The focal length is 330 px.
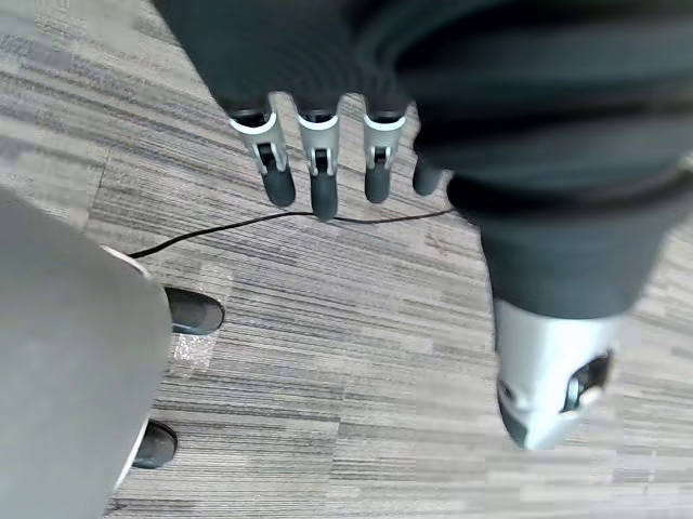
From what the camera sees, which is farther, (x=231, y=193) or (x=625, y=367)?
(x=625, y=367)

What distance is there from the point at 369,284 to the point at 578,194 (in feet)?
2.015

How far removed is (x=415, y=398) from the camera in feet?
2.310

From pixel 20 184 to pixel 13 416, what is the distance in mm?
583

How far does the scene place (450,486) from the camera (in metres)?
0.723

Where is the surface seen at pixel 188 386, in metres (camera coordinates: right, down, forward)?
(-0.275, 0.196, 0.546)

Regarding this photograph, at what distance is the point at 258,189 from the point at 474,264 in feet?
1.705

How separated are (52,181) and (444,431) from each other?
85.7 cm

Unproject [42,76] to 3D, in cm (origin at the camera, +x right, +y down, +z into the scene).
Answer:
(-48.5, -30.0, 50.5)

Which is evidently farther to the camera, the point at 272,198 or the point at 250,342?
the point at 250,342

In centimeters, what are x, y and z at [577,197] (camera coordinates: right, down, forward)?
(4.7, -1.5, 7.0)

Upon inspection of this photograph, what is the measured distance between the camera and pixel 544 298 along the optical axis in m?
0.098

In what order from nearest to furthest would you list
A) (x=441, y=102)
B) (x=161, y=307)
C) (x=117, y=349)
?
(x=441, y=102) < (x=117, y=349) < (x=161, y=307)

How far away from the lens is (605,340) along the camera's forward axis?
0.356 ft

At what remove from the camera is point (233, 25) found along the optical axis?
65 mm

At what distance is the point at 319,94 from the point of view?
8.1cm

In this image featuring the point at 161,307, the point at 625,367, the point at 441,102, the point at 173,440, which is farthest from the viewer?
the point at 625,367

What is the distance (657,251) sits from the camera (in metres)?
0.086

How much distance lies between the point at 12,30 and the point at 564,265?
0.803 m

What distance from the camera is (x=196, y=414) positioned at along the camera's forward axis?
547mm

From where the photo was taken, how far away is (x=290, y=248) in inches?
24.64

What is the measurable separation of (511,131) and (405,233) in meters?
0.671
